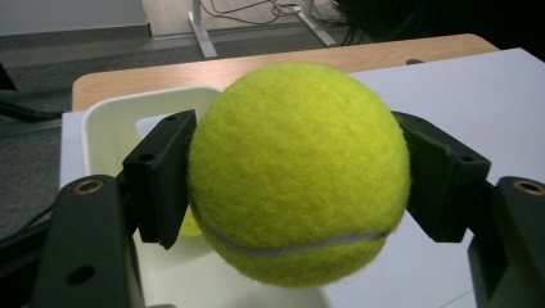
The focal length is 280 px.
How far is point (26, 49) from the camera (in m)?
1.441
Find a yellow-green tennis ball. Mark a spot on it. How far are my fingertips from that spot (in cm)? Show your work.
Where the fingertips would meet: at (284, 141), depth ~ 10.8 cm
Yellow-green tennis ball: at (300, 154), depth ~ 7.0 cm
Ahead = object depth - fingertip depth = 7.0 - 10.8 = -3.8 cm
Right of the fingertips ~ 0.2 cm
Down from the fingertips ~ 0.5 cm
Distance = sqrt(ahead**2 + right**2 + down**2) = sqrt((-3.8)**2 + 0.2**2 + 0.5**2) = 3.8 cm
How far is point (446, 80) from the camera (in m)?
0.456
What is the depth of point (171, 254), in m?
0.228
